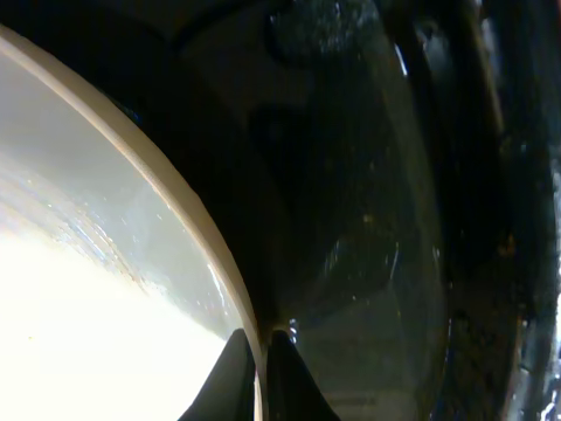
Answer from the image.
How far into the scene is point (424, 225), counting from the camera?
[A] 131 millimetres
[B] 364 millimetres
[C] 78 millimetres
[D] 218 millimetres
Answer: C
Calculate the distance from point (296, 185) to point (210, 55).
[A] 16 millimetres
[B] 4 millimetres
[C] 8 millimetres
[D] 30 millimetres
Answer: D
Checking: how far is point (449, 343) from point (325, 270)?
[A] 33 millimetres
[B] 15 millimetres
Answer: A
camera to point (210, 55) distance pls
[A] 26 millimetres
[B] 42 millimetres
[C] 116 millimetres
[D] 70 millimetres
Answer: D
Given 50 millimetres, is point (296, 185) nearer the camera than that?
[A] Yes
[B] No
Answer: B
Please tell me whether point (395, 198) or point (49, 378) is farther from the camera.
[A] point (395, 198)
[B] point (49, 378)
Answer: B
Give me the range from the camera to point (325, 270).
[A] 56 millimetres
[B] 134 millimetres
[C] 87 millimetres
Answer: C
